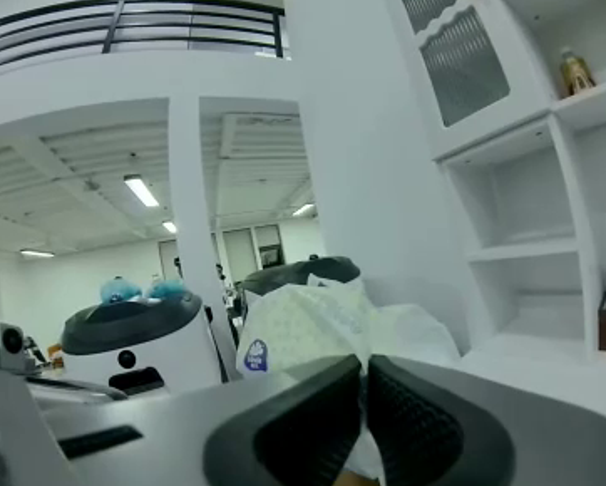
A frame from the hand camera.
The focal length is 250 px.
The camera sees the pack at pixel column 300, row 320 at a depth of 14 centimeters.
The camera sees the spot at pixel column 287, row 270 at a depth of 106 centimeters.
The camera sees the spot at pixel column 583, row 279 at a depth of 27 centimeters.
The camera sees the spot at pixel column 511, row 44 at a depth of 30 centimeters.
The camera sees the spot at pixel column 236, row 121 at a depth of 230 centimeters.
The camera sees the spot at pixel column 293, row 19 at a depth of 192 centimeters.
